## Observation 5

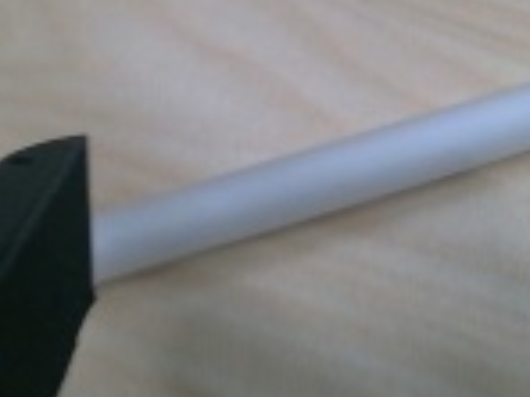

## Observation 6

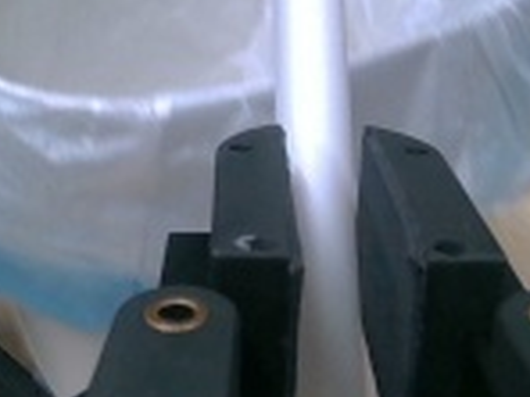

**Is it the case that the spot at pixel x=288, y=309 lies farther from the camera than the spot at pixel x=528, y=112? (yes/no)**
no

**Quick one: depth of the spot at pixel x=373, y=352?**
around 0.09 meters

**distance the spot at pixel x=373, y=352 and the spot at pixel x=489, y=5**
around 0.16 meters

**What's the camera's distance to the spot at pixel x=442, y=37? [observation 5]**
around 0.15 meters

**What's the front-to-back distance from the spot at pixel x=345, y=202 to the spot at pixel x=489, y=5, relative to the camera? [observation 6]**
around 0.11 meters

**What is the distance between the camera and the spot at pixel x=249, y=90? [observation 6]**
around 0.19 meters

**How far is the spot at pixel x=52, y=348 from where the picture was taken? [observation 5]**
around 0.08 meters

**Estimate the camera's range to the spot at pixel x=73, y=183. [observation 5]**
around 0.09 meters

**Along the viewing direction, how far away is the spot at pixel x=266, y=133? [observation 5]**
around 0.14 meters

